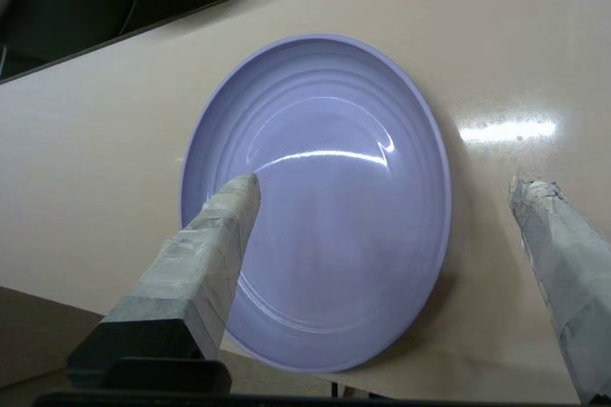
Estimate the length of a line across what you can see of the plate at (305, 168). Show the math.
True span ≈ 18.8 cm
Edges: (255, 54), (386, 348)
Span in the image = √((386 - 255)² + (348 - 54)²) = 322 px
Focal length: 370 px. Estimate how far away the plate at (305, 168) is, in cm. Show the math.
Depth = focal length × true span / span in the image = 370 × 18.8 / 322 = 21.6 cm
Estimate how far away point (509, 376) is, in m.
0.177
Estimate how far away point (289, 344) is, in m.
0.220
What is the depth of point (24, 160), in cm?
43.0
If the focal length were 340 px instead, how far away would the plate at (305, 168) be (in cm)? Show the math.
Depth = focal length × true span / span in the image = 340 × 18.8 / 322 = 19.9 cm
